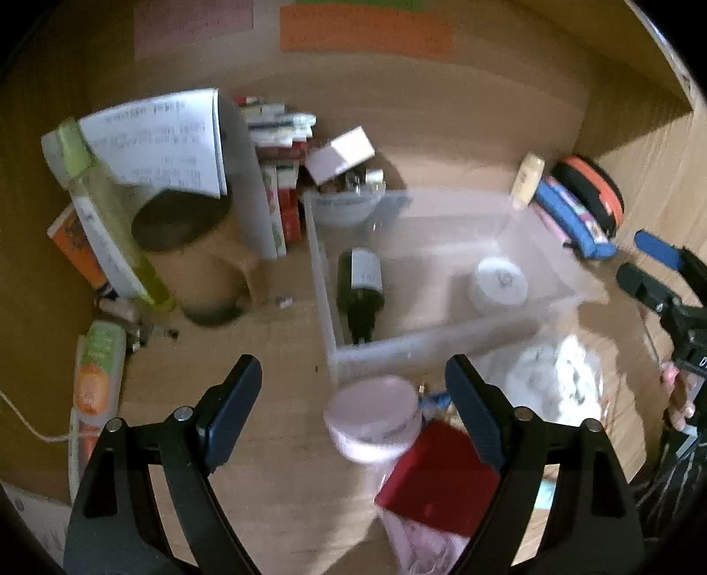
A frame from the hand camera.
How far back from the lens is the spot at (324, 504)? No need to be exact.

147 millimeters.

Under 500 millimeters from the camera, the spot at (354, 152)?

Yes.

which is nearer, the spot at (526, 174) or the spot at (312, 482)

The spot at (312, 482).

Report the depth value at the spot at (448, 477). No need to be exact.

128 millimeters.

